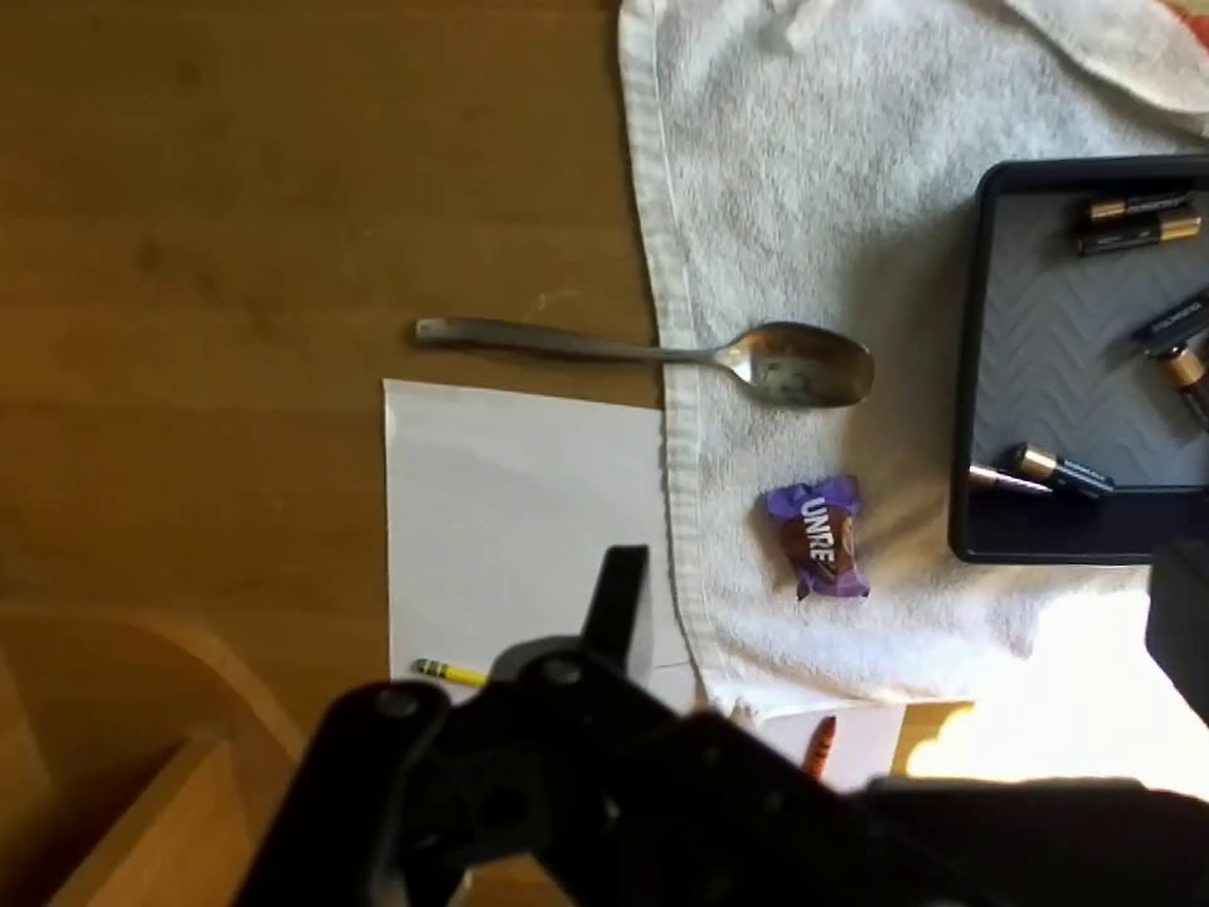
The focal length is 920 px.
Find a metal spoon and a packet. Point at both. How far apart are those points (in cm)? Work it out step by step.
Metal spoon: at (802, 367), depth: about 41.6 cm
Packet: at (821, 537), depth: about 43.7 cm
Difference across the image: about 7.9 cm
Depth difference = 43.7 - 41.6 = 2.1 cm
Straight-line distance = sqrt(difference across the image^2 + depth difference^2) = sqrt(7.9^2 + 2.1^2) = 8.2 cm
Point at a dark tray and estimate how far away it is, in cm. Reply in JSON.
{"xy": [970, 367], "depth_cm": 37.5}
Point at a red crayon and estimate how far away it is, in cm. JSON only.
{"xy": [821, 746], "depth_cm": 51.5}
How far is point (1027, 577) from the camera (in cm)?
46.7
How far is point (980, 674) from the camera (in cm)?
48.8
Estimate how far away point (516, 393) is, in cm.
43.7
